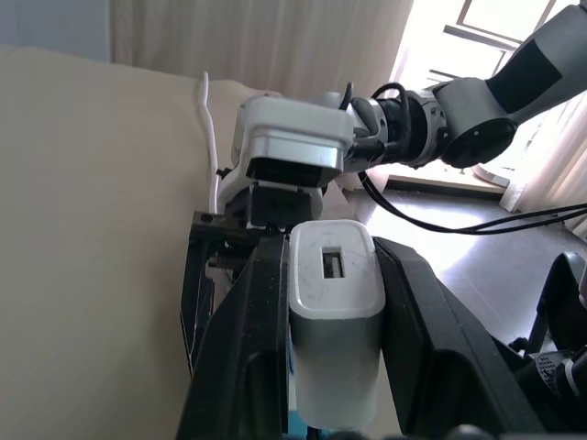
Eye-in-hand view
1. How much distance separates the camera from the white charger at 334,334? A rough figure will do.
It's 8 centimetres away.
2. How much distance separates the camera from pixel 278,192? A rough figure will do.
It's 19 centimetres away.
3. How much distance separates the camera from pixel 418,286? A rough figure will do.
It's 7 centimetres away.
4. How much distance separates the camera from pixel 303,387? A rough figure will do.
It's 9 centimetres away.
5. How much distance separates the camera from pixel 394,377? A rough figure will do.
It's 8 centimetres away.
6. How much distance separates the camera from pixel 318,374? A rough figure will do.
It's 9 centimetres away.
